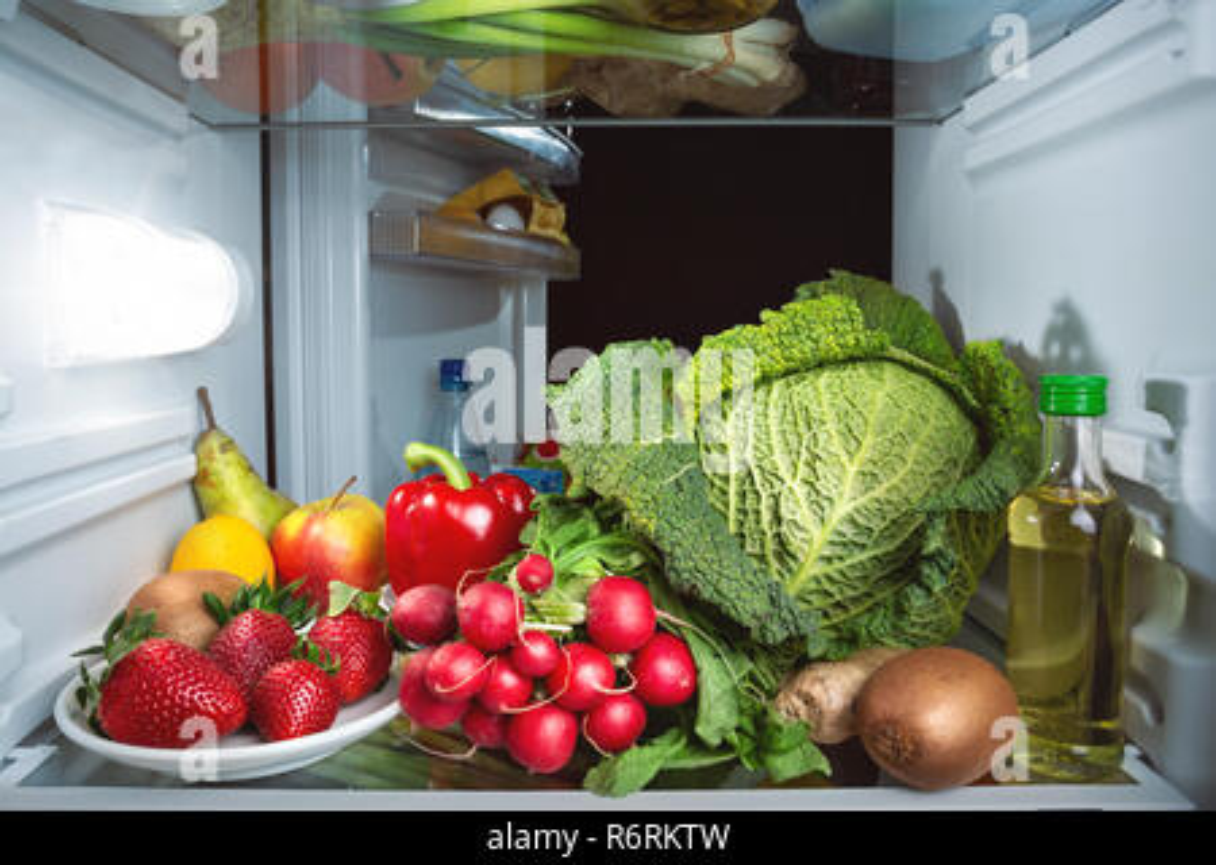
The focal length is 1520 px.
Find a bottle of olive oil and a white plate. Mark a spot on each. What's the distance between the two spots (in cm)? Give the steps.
Bottle of olive oil: pixel (1071, 593), depth ≈ 72.8 cm
White plate: pixel (236, 744), depth ≈ 70.3 cm
Offset across the image ≈ 40.0 cm
Depth offset = 72.8 - 70.3 = 2.5 cm
Distance = √(offset across the image² + depth offset²) = √(40.0² + 2.5²) = 40.1 cm
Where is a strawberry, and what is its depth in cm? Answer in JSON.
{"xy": [158, 690], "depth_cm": 68.8}
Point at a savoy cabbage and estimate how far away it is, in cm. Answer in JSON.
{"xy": [812, 463], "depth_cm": 80.5}
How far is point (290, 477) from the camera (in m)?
1.098
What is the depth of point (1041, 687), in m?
0.739
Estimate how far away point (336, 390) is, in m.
1.100
